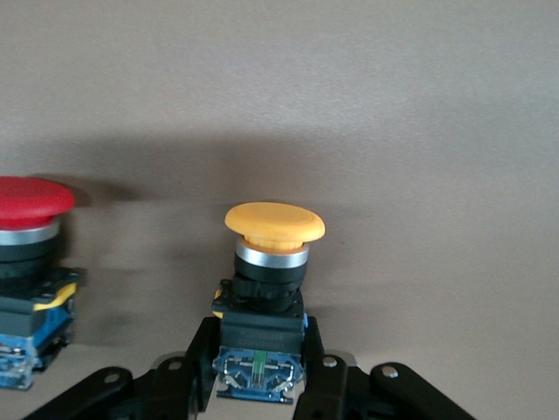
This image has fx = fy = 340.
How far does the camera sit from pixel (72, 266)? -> The picture puts pixel (72, 266) at a depth of 15.3 centimeters.
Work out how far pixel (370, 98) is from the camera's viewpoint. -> Measured from the camera, pixel (370, 98) is 14.6 centimeters away.
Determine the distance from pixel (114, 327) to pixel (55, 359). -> The 3D distance between pixel (114, 327) and pixel (55, 359) comes to 2.6 centimeters.
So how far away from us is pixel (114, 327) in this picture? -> The distance from the camera to pixel (114, 327) comes out to 16.0 centimeters.
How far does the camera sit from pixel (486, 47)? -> Pixel (486, 47) has a depth from the camera of 14.4 centimeters.
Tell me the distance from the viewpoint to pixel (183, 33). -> Measured from the camera, pixel (183, 33) is 13.6 centimeters away.
